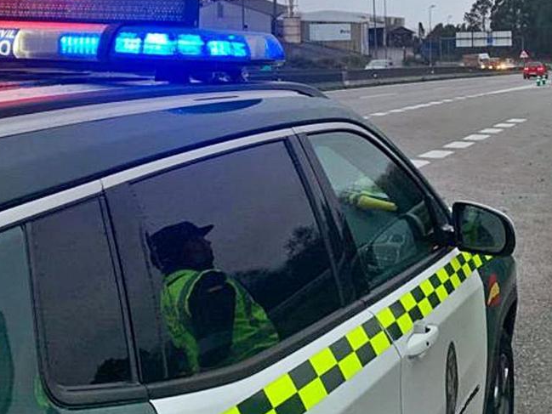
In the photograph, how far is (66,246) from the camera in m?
1.55

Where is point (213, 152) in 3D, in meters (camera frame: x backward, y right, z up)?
(-2.01, -0.13, 0.11)

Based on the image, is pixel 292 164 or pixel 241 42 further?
pixel 241 42

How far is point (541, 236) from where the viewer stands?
9159 millimetres

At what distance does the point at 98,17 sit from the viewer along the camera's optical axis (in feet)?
9.81

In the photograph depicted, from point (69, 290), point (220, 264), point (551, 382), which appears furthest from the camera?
point (551, 382)

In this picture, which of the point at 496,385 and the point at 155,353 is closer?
the point at 155,353

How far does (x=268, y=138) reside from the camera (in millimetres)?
2236

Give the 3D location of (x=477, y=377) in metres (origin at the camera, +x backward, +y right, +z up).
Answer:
(-3.17, 0.67, -0.57)

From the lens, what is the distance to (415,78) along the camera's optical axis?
5624 cm

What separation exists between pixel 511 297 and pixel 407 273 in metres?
1.13

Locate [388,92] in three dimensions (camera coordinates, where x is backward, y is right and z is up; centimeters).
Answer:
(-3913, 462, 473)

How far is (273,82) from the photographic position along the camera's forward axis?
2.71 metres

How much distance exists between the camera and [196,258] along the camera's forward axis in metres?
1.89

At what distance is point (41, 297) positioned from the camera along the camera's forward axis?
1.49 m

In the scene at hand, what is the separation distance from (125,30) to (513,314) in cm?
209

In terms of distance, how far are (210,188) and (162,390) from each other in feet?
1.65

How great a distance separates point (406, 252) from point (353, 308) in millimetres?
617

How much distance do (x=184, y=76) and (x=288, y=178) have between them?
0.51 meters

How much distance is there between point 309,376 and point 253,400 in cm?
24

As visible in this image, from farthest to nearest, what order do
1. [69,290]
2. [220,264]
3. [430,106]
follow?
[430,106] → [220,264] → [69,290]

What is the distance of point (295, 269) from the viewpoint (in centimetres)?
219

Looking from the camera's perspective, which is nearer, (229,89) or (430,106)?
(229,89)
